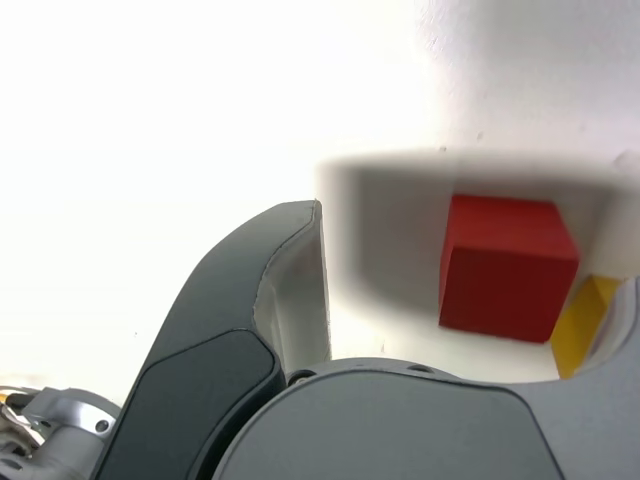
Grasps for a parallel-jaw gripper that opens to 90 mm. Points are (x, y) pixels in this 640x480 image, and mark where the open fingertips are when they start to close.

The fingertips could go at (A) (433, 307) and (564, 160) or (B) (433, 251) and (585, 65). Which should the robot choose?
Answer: A

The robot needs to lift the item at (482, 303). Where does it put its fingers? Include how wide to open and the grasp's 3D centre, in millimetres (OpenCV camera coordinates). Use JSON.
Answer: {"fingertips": [[425, 252], [579, 242]], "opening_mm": 57, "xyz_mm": [73, 3, 156]}

